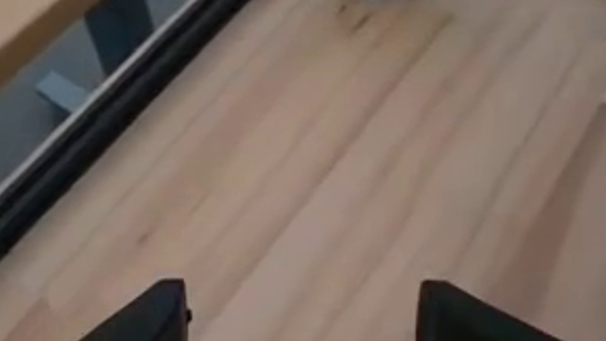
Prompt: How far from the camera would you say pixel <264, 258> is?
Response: ~39.1 centimetres

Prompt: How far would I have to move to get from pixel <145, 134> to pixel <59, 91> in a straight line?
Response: ~7.0 centimetres

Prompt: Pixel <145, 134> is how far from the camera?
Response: ~44.8 centimetres

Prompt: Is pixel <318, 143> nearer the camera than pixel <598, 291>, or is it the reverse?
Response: Pixel <598, 291>

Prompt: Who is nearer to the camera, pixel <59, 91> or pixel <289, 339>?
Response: Pixel <289, 339>

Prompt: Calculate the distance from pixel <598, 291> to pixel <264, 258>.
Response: ~18.3 centimetres

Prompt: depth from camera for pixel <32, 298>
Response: ~38.1 centimetres

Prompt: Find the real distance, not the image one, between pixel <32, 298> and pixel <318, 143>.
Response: ~19.9 centimetres

